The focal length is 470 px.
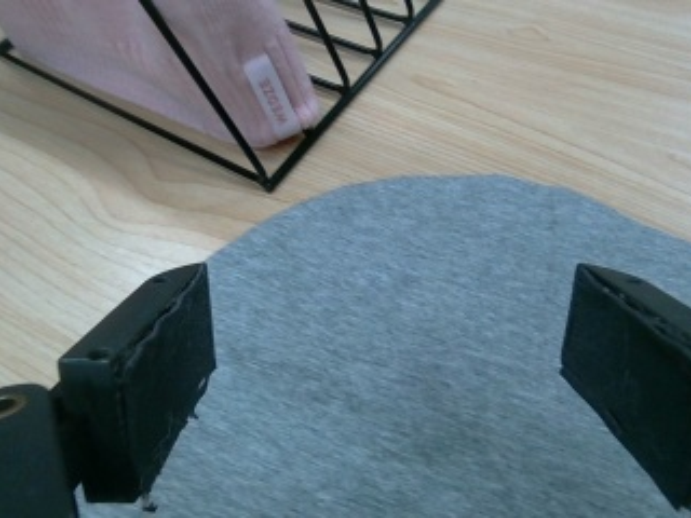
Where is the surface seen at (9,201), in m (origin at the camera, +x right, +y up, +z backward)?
(-0.144, 0.025, -0.200)

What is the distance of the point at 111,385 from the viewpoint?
0.061 metres

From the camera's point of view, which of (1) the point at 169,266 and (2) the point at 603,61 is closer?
(1) the point at 169,266

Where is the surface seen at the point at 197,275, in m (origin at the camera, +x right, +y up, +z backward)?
(-0.028, -0.003, -0.090)

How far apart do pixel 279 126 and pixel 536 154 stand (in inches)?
4.26

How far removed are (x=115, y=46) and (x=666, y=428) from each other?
0.216 m

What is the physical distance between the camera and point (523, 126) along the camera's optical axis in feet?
0.677

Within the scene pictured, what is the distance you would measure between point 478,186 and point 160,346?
143mm

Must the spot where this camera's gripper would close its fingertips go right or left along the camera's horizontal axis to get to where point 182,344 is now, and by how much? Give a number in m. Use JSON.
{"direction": "left", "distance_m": 0.038}

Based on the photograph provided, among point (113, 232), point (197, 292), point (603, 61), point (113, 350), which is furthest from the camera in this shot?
point (603, 61)

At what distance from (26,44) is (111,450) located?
25.4 centimetres

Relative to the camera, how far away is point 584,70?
8.79 inches

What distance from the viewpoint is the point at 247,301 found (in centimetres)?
16.2

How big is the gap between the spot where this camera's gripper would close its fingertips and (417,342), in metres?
0.049

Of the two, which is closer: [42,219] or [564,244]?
[564,244]

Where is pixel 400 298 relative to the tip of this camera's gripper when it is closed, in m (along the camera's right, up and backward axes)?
(0.009, -0.005, -0.050)

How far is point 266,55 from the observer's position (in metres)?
0.168

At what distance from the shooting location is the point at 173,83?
186 millimetres

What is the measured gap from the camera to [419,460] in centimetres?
13.7

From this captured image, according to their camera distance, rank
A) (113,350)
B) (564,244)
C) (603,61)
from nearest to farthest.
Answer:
(113,350) → (564,244) → (603,61)

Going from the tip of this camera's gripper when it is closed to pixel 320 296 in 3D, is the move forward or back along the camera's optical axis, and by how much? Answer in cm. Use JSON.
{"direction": "forward", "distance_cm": 5.1}

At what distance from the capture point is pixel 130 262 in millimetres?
181

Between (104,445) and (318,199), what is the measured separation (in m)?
0.131

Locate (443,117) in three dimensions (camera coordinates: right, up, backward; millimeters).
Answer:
(44, 64, -212)

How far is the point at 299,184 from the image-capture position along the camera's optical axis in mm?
196

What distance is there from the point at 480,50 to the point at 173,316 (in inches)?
8.51

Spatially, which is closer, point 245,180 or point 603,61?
point 245,180
